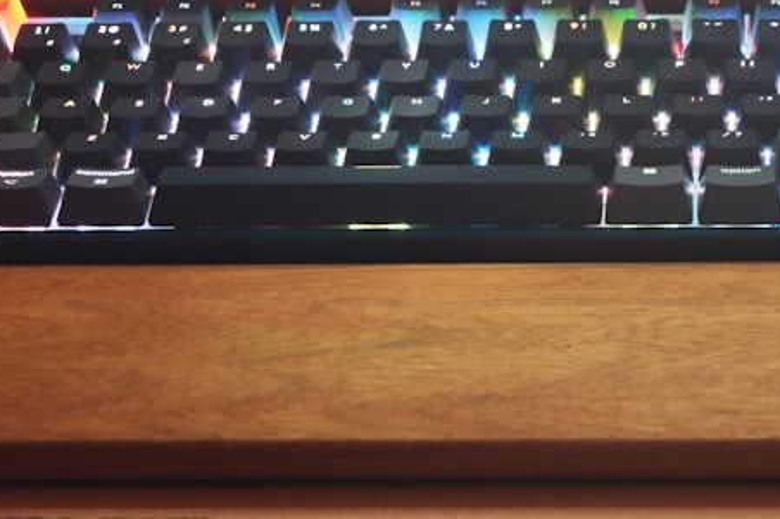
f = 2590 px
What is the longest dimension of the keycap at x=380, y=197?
11.7 cm

